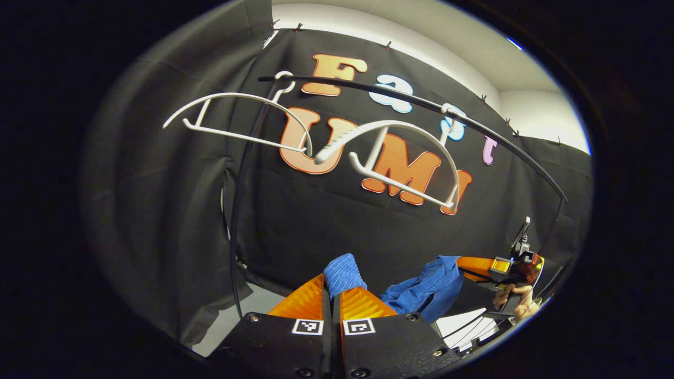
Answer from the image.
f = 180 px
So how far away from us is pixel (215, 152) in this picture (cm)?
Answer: Roughly 65.8 centimeters
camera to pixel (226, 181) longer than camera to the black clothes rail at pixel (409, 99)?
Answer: Yep
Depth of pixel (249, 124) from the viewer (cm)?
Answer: Roughly 69.9 centimeters
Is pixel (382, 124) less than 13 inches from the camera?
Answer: Yep
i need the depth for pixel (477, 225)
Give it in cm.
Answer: Roughly 92.6 centimeters
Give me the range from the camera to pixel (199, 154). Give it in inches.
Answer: Roughly 22.2 inches
